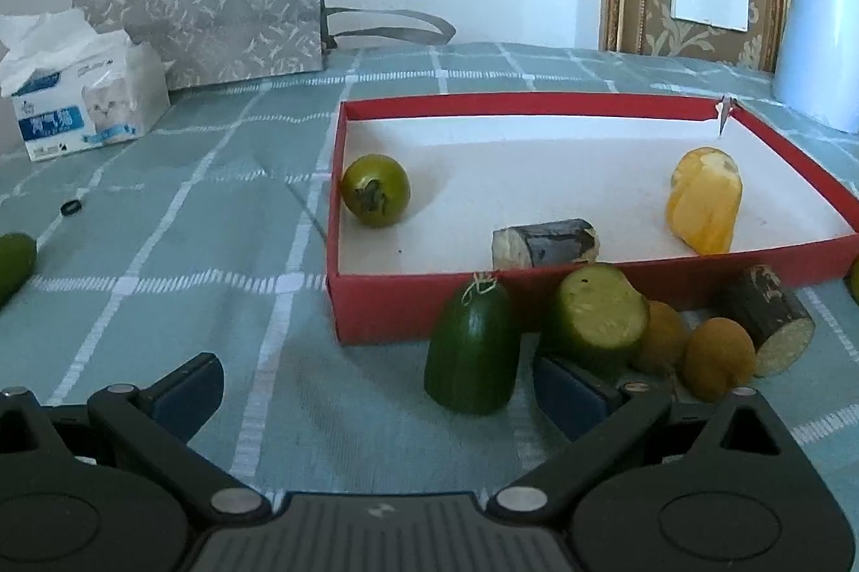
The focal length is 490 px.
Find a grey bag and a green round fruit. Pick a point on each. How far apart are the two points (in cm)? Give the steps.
Grey bag: pixel (216, 26), depth ≈ 46.2 cm
Green round fruit: pixel (376, 185), depth ≈ 23.1 cm
Offset in the image plane ≈ 26.5 cm
Depth offset = 46.2 - 23.1 = 23.1 cm
Straight-line distance = √(offset in the image plane² + depth offset²) = √(26.5² + 23.1²) = 35.2 cm
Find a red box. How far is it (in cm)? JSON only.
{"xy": [376, 308], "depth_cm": 17.3}
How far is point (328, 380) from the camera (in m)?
0.171
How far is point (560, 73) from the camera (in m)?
0.484
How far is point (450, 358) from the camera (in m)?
0.150
